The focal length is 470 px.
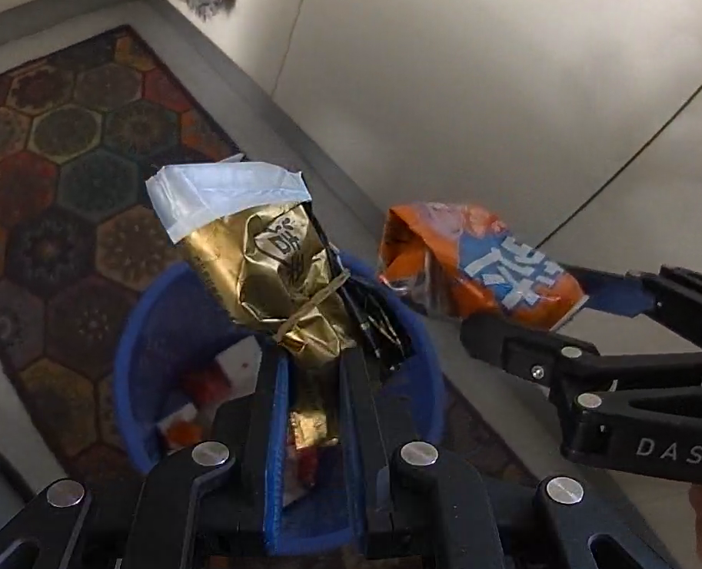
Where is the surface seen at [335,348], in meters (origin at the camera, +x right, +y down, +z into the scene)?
(-0.004, 0.016, 0.122)

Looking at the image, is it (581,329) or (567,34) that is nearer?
(567,34)

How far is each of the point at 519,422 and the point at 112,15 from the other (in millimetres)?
1027

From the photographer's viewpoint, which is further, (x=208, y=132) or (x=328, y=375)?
(x=208, y=132)

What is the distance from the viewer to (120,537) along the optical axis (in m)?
0.063

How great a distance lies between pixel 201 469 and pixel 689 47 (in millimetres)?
411

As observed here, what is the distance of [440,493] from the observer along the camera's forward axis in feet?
0.224

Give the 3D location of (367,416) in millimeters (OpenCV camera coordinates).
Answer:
(4, 26, 91)

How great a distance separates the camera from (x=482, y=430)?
2.215 feet

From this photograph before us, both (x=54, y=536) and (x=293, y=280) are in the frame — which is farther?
(x=293, y=280)

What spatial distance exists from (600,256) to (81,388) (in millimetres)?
618

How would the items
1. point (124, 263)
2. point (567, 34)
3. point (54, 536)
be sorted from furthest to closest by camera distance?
point (124, 263) → point (567, 34) → point (54, 536)

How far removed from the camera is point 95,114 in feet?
2.307

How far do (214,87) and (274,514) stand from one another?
883 millimetres

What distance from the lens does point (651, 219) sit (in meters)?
0.369

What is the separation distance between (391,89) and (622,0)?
30.4cm

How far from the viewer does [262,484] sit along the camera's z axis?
7.4 cm

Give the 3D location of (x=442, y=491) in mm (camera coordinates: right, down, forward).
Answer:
(15, 32, 69)

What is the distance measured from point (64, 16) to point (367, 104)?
24.25 inches

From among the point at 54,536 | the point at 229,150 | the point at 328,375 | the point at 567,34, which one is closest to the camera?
the point at 54,536

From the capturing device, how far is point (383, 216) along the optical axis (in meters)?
0.669

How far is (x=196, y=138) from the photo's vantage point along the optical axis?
751mm

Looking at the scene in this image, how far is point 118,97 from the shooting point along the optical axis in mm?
736
